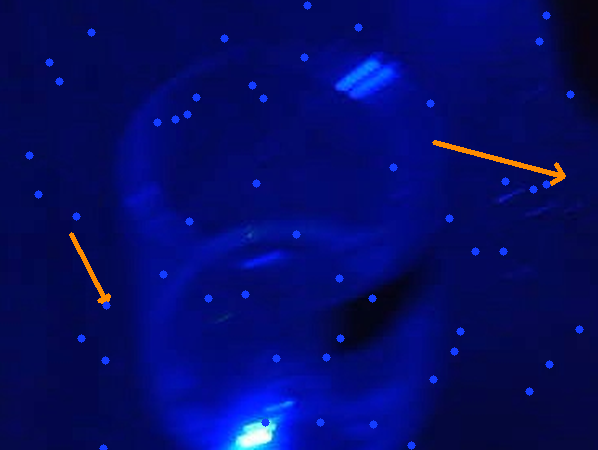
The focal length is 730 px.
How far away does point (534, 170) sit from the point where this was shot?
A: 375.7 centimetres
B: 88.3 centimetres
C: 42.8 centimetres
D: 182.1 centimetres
C

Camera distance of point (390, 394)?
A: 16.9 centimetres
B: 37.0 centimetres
A

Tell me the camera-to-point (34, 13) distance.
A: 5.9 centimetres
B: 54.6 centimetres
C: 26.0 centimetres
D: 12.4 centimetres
B

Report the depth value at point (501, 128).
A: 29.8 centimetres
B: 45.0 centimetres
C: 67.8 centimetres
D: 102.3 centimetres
B

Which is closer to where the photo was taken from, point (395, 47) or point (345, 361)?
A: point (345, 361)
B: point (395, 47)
A

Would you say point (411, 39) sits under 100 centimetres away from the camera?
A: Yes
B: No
A

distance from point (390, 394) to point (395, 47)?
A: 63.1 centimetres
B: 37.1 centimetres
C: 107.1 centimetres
B

